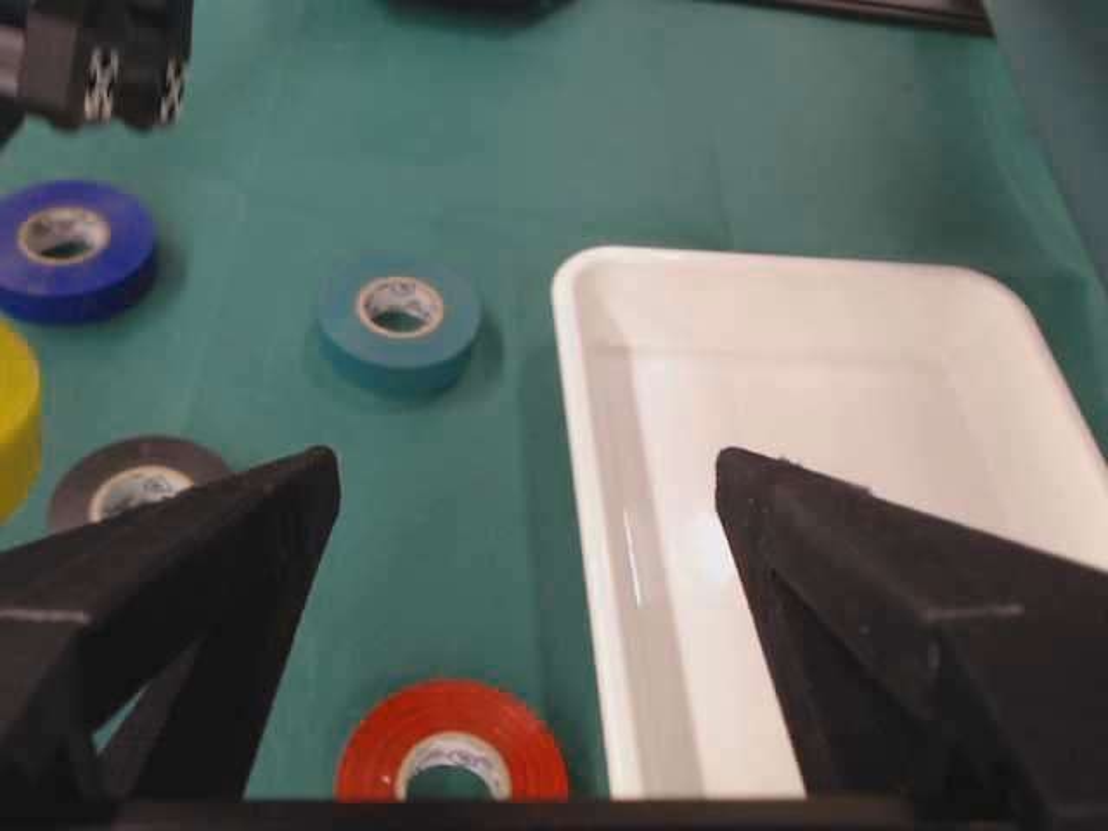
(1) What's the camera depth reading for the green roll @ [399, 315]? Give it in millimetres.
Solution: 492 mm
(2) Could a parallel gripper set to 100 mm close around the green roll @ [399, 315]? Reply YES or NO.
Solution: YES
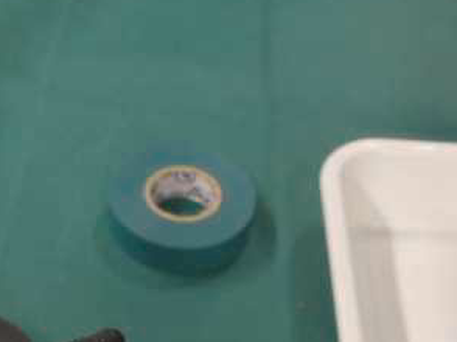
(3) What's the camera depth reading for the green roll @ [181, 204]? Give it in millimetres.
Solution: 486 mm
